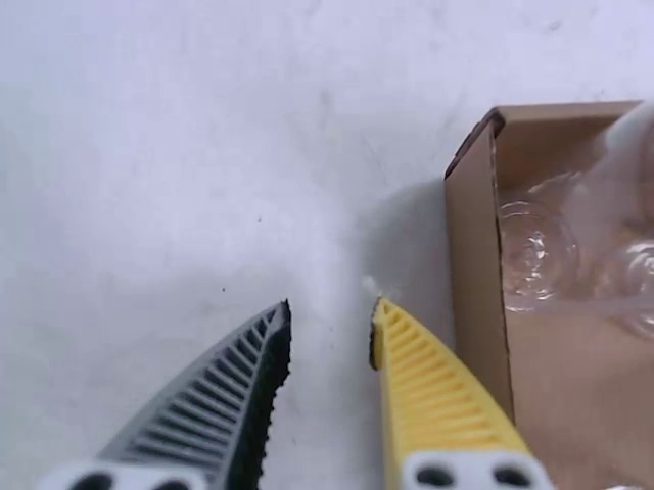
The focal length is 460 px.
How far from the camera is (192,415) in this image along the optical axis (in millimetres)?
89

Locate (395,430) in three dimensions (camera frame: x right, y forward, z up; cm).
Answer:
(1.4, 8.5, -3.5)

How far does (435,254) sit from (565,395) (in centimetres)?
5.9

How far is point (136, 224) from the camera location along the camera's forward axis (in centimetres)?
15.1

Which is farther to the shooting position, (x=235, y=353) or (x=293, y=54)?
(x=293, y=54)

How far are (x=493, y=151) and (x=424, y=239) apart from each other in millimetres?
48

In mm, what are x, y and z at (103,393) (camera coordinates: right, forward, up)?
(-66, 144, -47)

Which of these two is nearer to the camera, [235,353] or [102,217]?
[235,353]

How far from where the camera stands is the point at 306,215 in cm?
15.4

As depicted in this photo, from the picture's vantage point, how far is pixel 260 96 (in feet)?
0.522

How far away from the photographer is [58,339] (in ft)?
0.477

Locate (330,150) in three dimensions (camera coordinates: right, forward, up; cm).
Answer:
(0.4, 15.7, 3.1)

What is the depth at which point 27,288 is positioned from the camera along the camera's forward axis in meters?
0.147

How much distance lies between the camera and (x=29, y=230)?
0.150 meters

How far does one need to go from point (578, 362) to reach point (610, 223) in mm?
47

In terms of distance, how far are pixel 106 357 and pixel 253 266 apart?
0.174 ft

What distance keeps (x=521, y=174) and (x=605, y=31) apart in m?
0.077

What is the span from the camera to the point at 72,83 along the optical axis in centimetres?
15.7

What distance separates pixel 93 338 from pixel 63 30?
0.105 m

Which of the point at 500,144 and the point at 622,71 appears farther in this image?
the point at 622,71

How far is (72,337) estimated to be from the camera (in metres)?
0.146
